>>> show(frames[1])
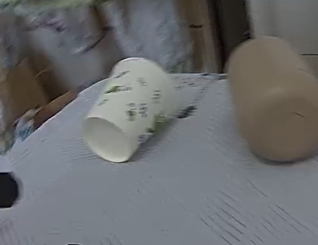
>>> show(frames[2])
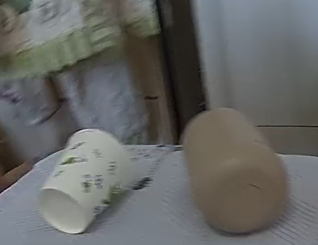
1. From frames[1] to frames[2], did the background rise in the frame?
no
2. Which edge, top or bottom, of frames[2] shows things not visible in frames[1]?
top
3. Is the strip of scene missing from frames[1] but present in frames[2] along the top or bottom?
top
